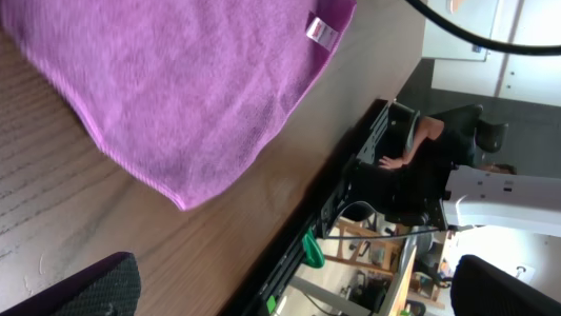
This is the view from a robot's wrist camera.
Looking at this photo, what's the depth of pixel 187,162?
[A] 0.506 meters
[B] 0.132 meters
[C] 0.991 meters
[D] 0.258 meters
D
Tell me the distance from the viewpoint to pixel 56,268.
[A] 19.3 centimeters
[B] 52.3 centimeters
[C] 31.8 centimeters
A
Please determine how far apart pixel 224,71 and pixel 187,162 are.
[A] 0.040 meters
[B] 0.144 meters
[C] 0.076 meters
C
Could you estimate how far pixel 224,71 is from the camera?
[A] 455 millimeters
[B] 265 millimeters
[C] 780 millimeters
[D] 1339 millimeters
B
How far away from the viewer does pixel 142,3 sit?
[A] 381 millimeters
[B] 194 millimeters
B
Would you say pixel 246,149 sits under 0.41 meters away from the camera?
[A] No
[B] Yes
B
